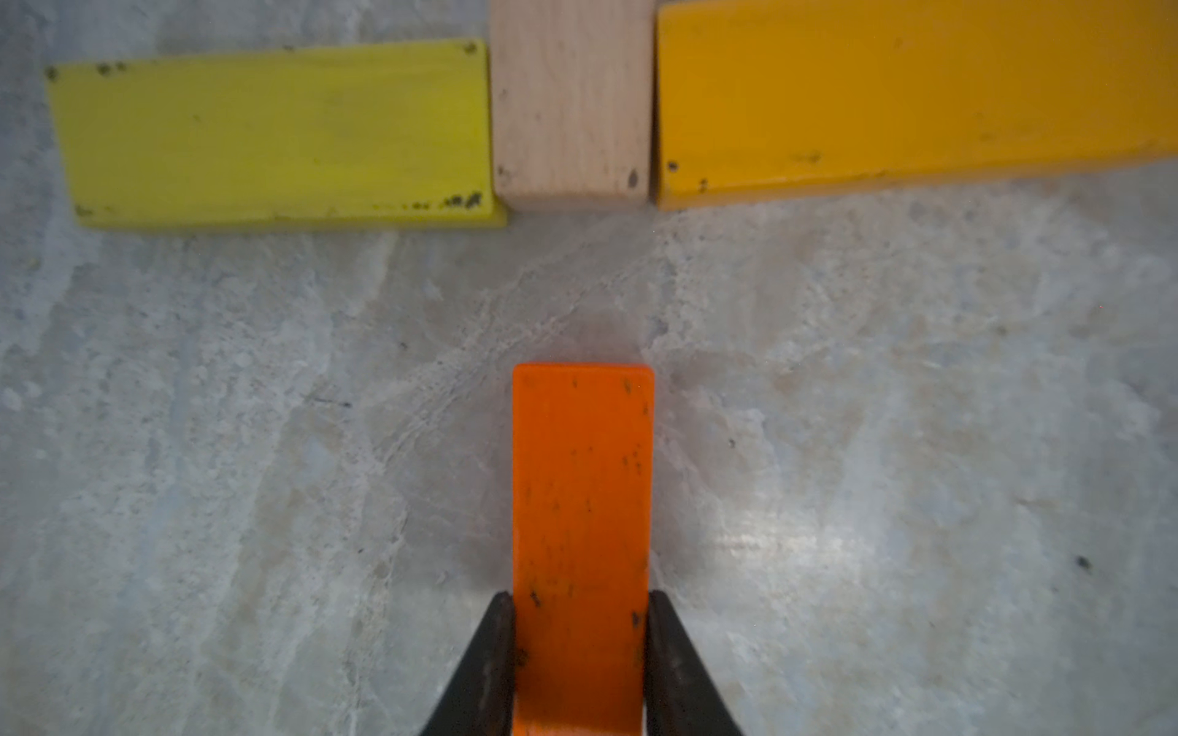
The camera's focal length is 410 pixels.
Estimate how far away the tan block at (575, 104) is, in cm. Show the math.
True span: about 2.9 cm
Opposite edges: (491, 104), (652, 104)
Apparent span = 652 - 491 = 161 px
Distance = focal length * true span / apparent span = 410 * 2.9 / 161 = 7.4 cm
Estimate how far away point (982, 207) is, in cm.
8.4
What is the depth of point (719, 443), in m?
0.098
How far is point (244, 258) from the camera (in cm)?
9.9
